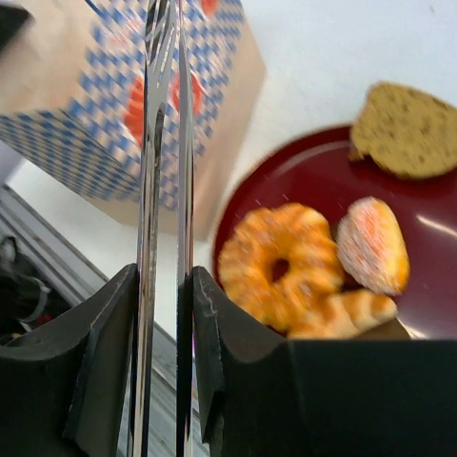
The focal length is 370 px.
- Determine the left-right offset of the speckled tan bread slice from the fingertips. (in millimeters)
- 246 mm to the right
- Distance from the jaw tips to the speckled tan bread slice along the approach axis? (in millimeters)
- 232 mm
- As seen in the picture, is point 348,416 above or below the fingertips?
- below
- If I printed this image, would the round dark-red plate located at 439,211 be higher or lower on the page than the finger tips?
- higher
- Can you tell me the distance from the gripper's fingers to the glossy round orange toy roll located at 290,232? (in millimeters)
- 282 mm
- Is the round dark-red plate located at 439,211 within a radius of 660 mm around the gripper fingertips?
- yes
